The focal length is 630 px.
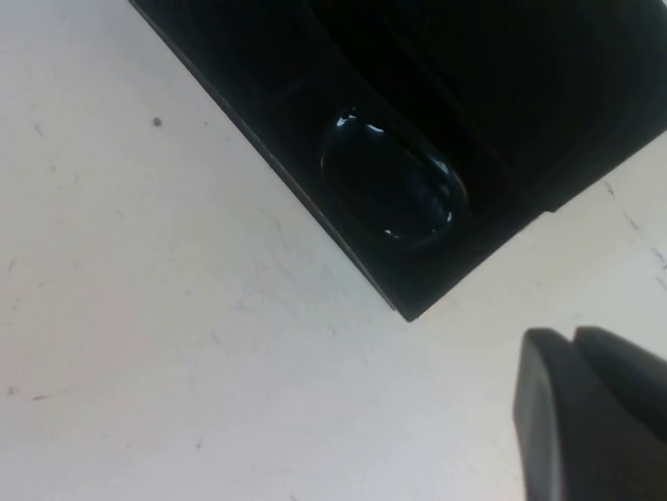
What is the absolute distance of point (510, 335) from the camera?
271mm

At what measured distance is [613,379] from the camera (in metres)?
0.096

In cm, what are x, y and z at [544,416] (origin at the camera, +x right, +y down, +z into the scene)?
(3.4, 2.5, 10.3)

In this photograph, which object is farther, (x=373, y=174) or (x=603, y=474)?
(x=373, y=174)

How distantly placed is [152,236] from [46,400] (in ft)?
0.267

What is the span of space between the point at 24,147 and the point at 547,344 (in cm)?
22.6

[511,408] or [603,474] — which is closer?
[603,474]

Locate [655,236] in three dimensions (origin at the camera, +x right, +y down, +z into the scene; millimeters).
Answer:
(134, -11, 264)

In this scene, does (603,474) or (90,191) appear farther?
(90,191)

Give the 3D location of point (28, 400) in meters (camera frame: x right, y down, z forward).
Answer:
(-0.125, 0.056, 0.264)

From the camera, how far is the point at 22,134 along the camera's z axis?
256 millimetres

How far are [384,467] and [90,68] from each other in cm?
20.6

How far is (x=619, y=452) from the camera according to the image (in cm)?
7.6

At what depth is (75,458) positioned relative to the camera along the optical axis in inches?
10.48

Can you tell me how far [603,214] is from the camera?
0.262 metres

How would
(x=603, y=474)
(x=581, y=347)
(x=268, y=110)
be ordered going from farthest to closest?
(x=268, y=110) > (x=581, y=347) > (x=603, y=474)

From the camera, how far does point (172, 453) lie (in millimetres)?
267

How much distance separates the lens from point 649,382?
94 millimetres

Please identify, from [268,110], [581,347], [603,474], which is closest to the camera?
[603,474]

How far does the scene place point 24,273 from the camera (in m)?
0.260

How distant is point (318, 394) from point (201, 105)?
0.421ft

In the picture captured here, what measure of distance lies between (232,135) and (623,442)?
0.208m
